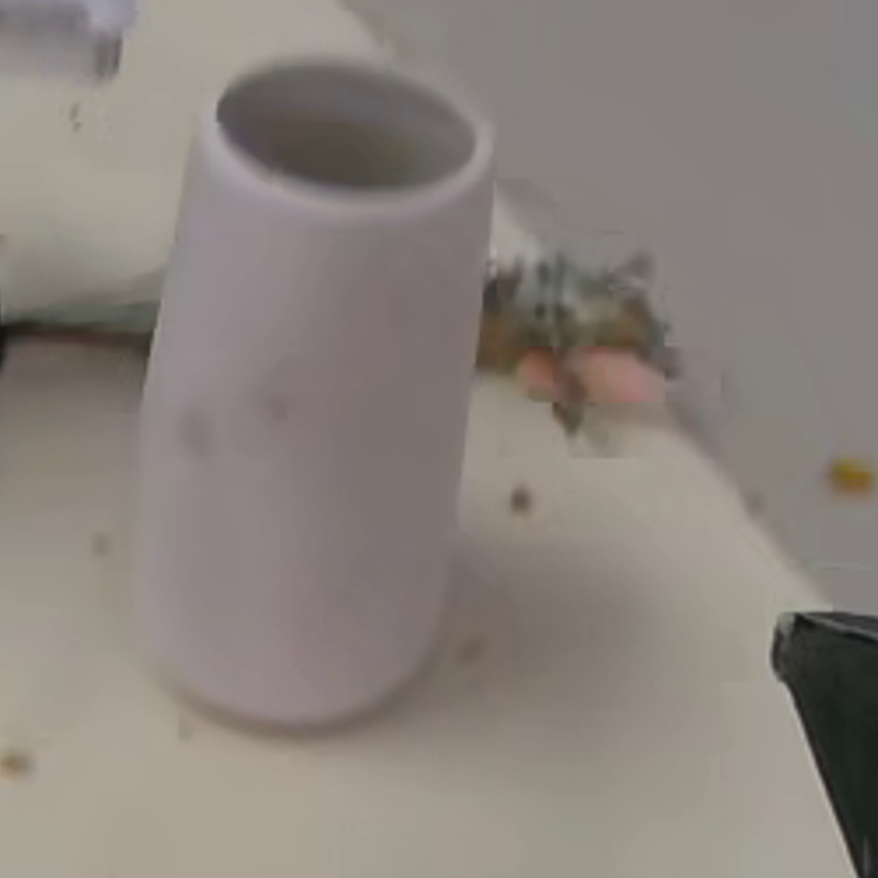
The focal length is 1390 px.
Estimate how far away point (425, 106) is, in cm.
26.9
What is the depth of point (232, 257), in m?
0.253
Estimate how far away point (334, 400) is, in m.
0.265
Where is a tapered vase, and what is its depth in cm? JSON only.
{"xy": [327, 407], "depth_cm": 26.6}
